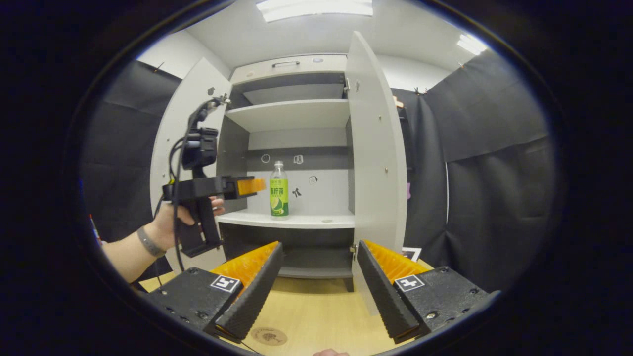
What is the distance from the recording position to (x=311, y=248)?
75.5 cm

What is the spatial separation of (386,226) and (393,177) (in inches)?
3.31

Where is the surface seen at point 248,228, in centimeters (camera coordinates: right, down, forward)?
(-35.2, 27.1, 73.3)

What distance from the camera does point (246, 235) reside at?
69.6 cm

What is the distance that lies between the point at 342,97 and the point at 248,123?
0.440 m

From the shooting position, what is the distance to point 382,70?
0.640 feet

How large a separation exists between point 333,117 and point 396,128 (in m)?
0.469

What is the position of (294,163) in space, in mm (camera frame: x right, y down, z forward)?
(-106, -99, 742)

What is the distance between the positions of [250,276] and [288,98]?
0.778m

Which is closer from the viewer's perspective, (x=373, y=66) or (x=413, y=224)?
(x=373, y=66)

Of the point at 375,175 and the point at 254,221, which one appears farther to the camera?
the point at 254,221

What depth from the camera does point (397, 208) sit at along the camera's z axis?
183 mm

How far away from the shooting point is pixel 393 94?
94.8 centimetres

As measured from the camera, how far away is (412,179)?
0.905 meters

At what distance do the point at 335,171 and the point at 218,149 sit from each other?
1.693 ft

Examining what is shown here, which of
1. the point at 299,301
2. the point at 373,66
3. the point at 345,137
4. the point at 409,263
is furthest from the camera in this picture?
the point at 345,137

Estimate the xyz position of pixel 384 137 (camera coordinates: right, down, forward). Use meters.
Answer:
(0.104, -0.078, 0.221)

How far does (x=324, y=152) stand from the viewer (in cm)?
73.4

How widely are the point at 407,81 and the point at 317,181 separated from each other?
1.307 meters

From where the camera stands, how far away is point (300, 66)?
0.449 meters

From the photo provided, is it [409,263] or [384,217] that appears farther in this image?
[384,217]

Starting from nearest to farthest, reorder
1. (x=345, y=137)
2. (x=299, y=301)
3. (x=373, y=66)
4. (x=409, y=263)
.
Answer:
(x=409, y=263)
(x=373, y=66)
(x=299, y=301)
(x=345, y=137)

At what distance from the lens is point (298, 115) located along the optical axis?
56.9 cm
